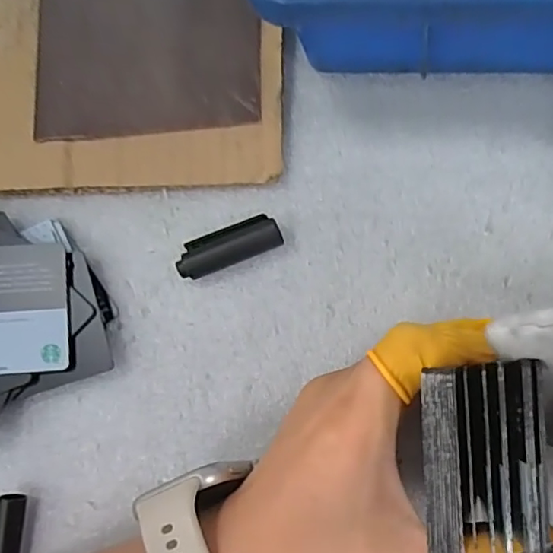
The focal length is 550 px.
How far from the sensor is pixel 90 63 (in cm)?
26.6

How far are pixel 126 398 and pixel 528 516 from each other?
173 millimetres

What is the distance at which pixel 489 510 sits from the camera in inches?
5.18

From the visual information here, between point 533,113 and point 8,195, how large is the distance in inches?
9.11

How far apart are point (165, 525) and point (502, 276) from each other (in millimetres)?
161

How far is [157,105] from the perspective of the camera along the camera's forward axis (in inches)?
10.13

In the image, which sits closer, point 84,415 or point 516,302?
point 516,302

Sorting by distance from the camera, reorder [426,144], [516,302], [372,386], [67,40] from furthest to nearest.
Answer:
[67,40], [426,144], [516,302], [372,386]

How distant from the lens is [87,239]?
0.263 meters

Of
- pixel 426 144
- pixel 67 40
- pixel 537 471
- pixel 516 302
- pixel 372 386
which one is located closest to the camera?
pixel 537 471

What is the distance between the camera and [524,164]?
0.758 feet

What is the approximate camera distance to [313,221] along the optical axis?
9.68 inches

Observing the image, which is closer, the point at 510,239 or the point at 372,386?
the point at 372,386

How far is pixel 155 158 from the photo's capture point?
260 millimetres

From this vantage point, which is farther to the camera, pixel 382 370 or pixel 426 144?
pixel 426 144

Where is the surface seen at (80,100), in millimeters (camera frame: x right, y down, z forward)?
(-79, -72, 266)

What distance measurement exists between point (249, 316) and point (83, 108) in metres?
0.113

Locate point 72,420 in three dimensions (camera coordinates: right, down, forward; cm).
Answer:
(-8.5, 6.3, 24.8)

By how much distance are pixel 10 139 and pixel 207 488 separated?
0.176m

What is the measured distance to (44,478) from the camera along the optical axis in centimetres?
24.4

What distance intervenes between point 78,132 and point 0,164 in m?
0.037

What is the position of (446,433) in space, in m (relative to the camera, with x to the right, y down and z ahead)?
(0.045, 0.042, 0.138)

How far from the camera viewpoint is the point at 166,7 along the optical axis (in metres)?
0.265
